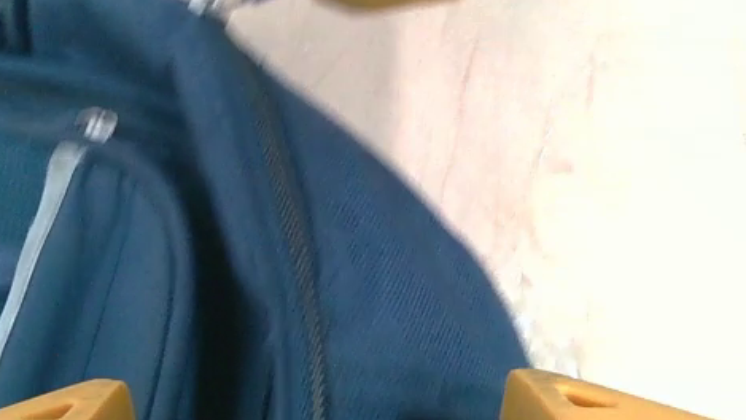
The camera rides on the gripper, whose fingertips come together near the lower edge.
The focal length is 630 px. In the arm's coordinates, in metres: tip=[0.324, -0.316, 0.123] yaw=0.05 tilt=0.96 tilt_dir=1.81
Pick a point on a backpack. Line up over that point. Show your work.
Backpack: pixel (282, 322)
Where the gripper would land: (337, 417)
Offset right in the picture ≈ -0.009 m
Offset up in the picture ≈ 0.015 m
Picture right, in the arm's axes = (cos(yaw), sin(yaw)) = (cos(0.05), sin(0.05)) = (0.999, 0.050)
Picture up, in the arm's axes = (-sin(yaw), cos(yaw)) = (-0.050, 0.999)
Move = offset right × picture right + offset up × picture up = -0.009 × (0.999, 0.050) + 0.015 × (-0.050, 0.999) = (-0.010, 0.015) m
Goal = tip + move = (0.324, -0.316) + (-0.010, 0.015) = (0.314, -0.301) m
Length of the move = √((-0.010)² + 0.015²) = 0.018 m
Lined up to begin with (within 0.02 m)? 0.018 < 0.02, so yes
